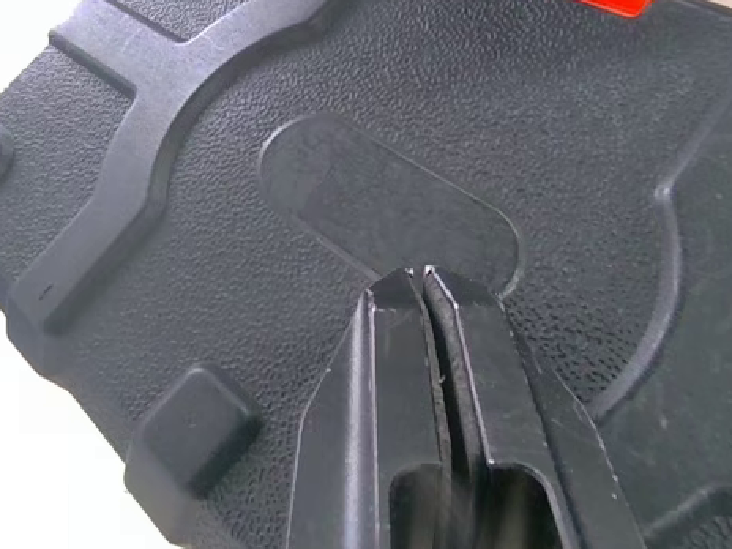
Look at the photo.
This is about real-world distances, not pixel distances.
Q1. How much distance lies between pixel (480, 403) and pixel (519, 268), point to point?
A1. About 4.9 centimetres apart.

Q2. distance from pixel (108, 0) to pixel (690, 248)?
A2. Close to 16.4 centimetres.

Q3. How long would a straight line from pixel (567, 13) to pixel (463, 297) be?
A3. That's roughly 8.2 centimetres.

Q4. Depth of pixel (644, 508) from the viewer?
A4. Depth: 8.8 centimetres.

